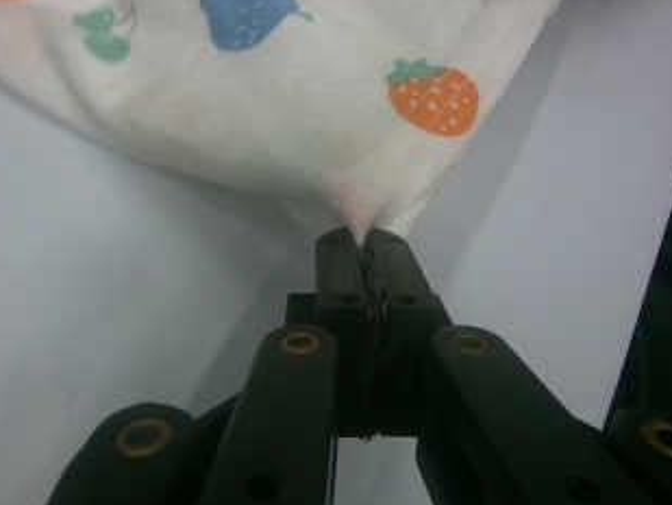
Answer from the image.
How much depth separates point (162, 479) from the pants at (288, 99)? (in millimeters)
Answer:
77 mm
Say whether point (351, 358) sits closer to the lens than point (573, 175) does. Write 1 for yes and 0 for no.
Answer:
1
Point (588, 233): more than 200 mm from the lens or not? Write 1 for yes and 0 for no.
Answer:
0
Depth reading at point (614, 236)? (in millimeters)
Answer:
150 mm
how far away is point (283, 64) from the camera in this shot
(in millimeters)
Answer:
129 mm
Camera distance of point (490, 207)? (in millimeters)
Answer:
148 mm
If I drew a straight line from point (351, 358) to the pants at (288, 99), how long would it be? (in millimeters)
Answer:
78 mm
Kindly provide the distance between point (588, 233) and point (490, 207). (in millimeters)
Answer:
31 mm
